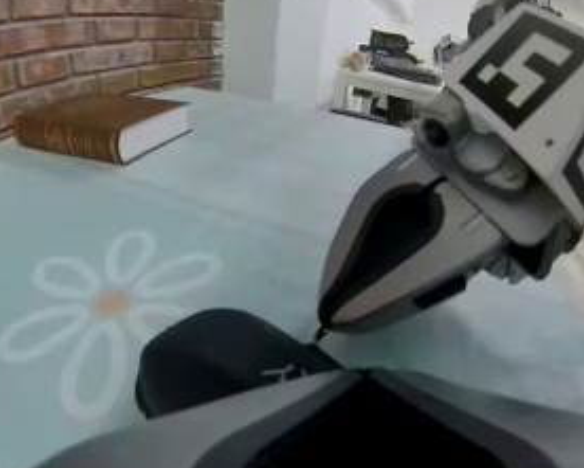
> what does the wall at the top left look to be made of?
Reddish-brown brick
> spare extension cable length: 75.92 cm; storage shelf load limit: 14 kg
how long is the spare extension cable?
The spare extension cable is 75.92 cm long.
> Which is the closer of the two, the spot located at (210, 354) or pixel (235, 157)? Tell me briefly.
Should be the spot located at (210, 354).
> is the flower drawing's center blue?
No, the flower's center is orange.
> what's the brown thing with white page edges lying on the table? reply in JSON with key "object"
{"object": "book"}
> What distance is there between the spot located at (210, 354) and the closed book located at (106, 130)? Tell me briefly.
Roughly 34.4 centimeters.
